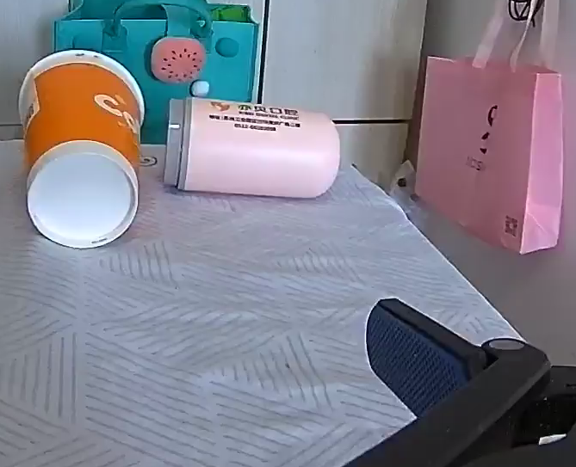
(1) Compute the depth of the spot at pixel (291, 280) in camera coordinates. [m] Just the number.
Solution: 0.332
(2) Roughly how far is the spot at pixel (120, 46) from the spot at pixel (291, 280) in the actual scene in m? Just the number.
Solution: 0.609
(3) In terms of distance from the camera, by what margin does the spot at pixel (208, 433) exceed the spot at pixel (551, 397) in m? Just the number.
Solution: 0.138
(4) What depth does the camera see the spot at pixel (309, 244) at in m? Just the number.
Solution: 0.375
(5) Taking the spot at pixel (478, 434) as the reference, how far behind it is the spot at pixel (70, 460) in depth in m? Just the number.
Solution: 0.125
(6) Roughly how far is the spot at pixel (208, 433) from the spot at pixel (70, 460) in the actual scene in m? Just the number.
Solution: 0.051
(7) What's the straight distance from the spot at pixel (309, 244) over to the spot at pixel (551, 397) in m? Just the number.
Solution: 0.290
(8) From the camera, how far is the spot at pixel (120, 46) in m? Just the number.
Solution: 0.823
